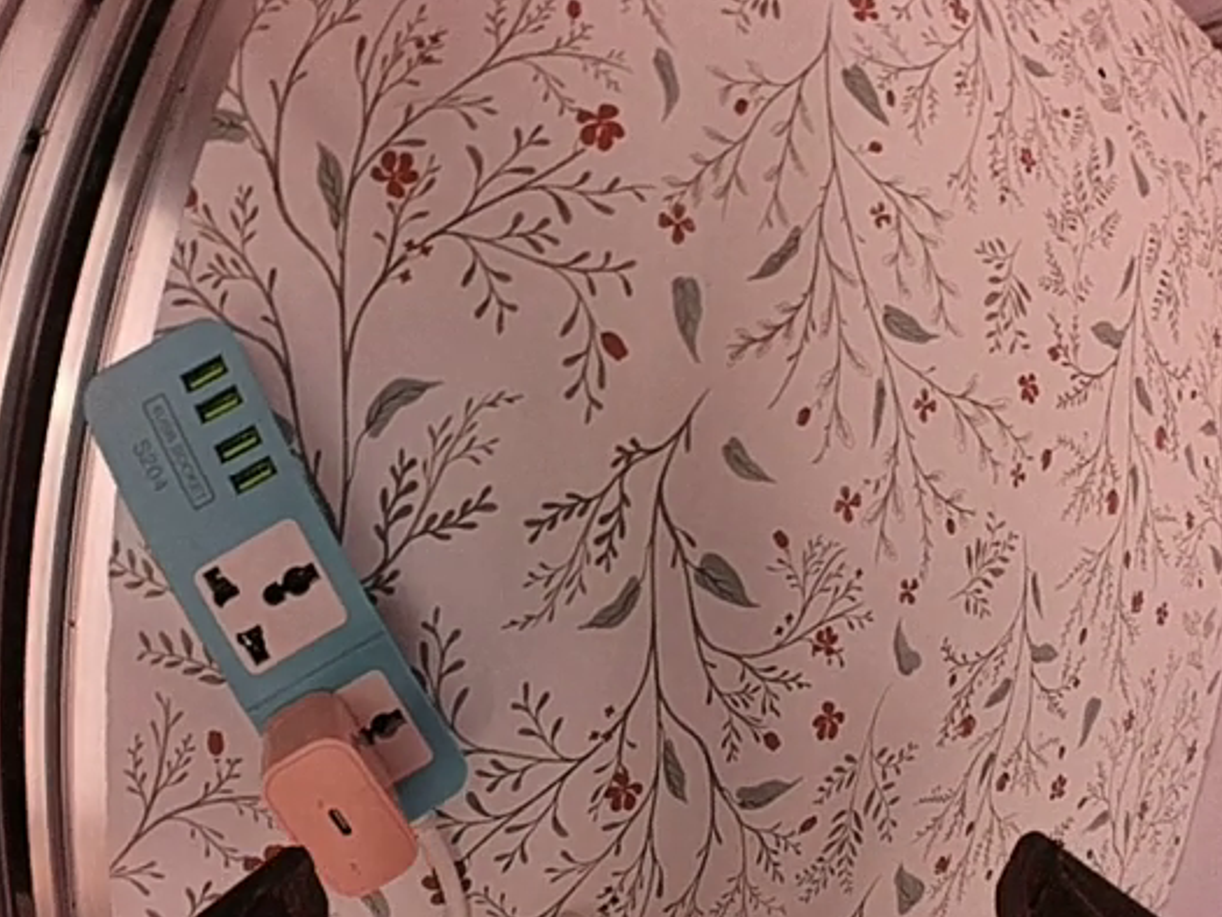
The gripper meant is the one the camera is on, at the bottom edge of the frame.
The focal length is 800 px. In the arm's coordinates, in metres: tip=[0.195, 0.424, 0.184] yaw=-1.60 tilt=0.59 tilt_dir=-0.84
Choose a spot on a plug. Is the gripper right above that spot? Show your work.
Plug: pixel (327, 790)
Where the gripper would land: (424, 638)
Gap right in the image ≈ -0.038 m
Gap up in the image ≈ -0.020 m
Image right, in the arm's axes = (cos(yaw), sin(yaw)) = (cos(-1.60), sin(-1.60)) = (-0.029, -1.000)
Image up, in the arm's axes = (-sin(yaw), cos(yaw)) = (1.000, -0.029)
Move = gap right × image right + gap up × image up = -0.038 × (-0.029, -1.000) + (-0.020) × (1.000, -0.029) = (-0.019, 0.039) m
Goal = tip + move = (0.195, 0.424) + (-0.019, 0.039) = (0.176, 0.463) m
Distance to move = √((-0.019)² + 0.039²) = 0.043 m
Lined up (within 0.02 m)? 0.043 ≥ 0.02, so no
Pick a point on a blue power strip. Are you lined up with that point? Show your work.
Blue power strip: pixel (212, 482)
Where the gripper would land: (424, 638)
Gap right in the image ≈ -0.063 m
Gap up in the image ≈ 0.053 m
Image right, in the arm's axes = (cos(yaw), sin(yaw)) = (cos(-1.60), sin(-1.60)) = (-0.029, -1.000)
Image up, in the arm's axes = (-sin(yaw), cos(yaw)) = (1.000, -0.029)
Move = gap right × image right + gap up × image up = -0.063 × (-0.029, -1.000) + 0.053 × (1.000, -0.029) = (0.055, 0.061) m
Goal = tip + move = (0.195, 0.424) + (0.055, 0.061) = (0.250, 0.485) m
Distance to move = √(0.055² + 0.061²) = 0.082 m
Lined up (within 0.02 m)? 0.082 ≥ 0.02, so no
